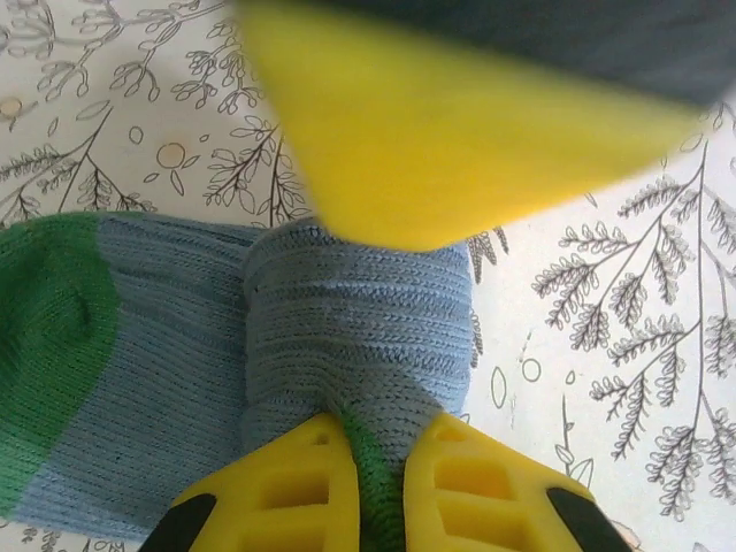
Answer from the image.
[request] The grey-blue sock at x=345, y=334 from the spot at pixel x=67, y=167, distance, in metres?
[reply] The distance is about 0.116 metres.
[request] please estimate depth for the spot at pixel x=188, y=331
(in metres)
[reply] I'd say 0.114 metres.
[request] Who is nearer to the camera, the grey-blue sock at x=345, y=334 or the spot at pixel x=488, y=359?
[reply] The grey-blue sock at x=345, y=334 is the nearer one.
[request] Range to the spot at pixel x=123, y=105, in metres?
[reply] I'd say 0.146 metres.
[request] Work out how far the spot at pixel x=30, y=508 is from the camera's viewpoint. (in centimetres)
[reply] Close to 10.2 centimetres.
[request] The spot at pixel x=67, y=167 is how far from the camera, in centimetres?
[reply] Somewhere near 13.9 centimetres.
